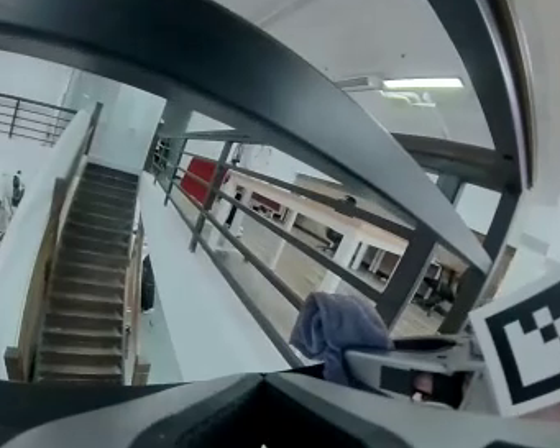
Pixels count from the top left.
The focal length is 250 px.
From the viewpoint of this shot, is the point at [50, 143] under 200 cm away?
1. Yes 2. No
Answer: 2
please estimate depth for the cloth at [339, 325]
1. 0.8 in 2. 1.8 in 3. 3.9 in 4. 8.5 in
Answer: 4
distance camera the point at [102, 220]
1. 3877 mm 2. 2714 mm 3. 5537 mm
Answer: 1
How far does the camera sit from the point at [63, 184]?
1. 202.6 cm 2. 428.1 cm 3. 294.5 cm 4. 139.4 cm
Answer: 3
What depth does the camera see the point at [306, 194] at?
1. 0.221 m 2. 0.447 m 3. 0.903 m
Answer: 3
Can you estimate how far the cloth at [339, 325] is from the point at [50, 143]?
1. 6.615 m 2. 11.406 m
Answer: 1
